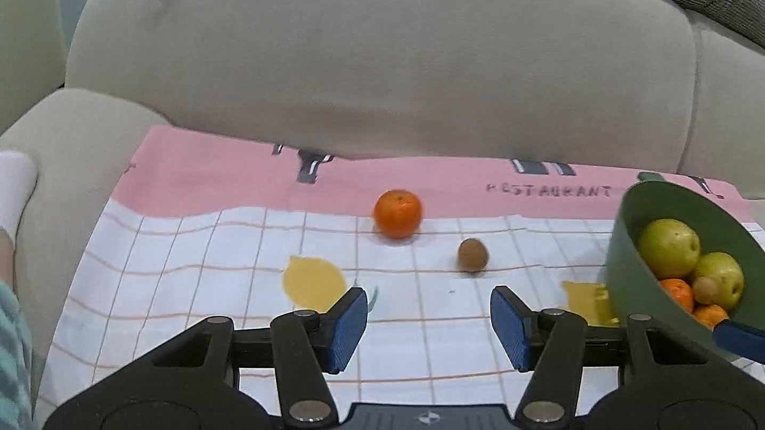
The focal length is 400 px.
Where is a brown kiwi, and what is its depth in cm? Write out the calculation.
Pixel: (472, 255)
Edges: (473, 238), (473, 273)
Apparent size = 273 - 238 = 35 px
Physical size: about 3.0 cm
Depth = focal length * physical size / apparent size = 400 * 3.0 / 35 = 34.3 cm
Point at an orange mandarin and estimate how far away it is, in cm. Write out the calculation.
Pixel: (397, 213)
Edges: (385, 238), (409, 191)
Apparent size = sqrt((409 - 385)^2 + (238 - 191)^2) = 53 px
Physical size: about 4.6 cm
Depth = focal length * physical size / apparent size = 400 * 4.6 / 53 = 34.7 cm
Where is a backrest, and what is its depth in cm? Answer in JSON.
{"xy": [400, 48], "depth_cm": 44.2}
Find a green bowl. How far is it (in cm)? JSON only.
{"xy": [746, 250], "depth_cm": 31.0}
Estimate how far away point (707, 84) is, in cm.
51.1
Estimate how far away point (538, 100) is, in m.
0.482
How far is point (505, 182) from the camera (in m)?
0.444
